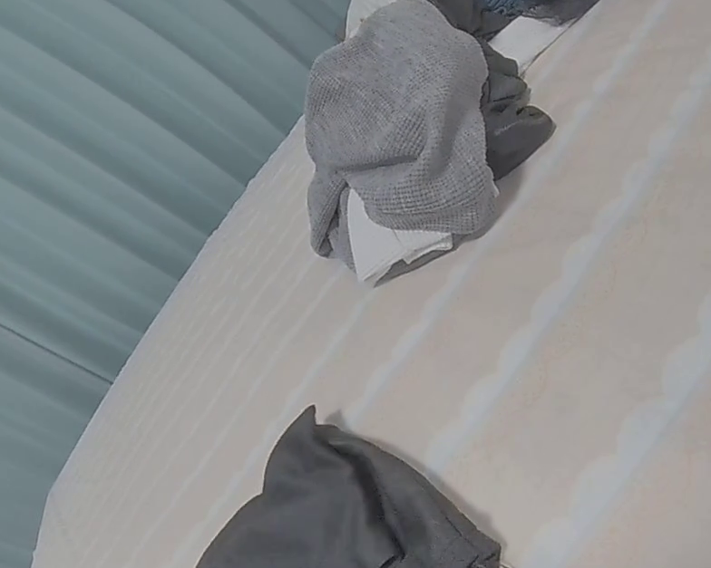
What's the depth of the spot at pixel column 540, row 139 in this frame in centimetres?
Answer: 31.1 centimeters
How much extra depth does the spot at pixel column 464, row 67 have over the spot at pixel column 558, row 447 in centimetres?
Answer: 14.2 centimeters
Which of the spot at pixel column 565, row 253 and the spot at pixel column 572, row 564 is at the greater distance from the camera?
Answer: the spot at pixel column 565, row 253
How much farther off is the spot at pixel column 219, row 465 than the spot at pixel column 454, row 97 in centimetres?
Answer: 8.2 centimeters
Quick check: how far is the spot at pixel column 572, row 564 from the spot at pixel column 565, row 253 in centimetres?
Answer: 15.3 centimeters
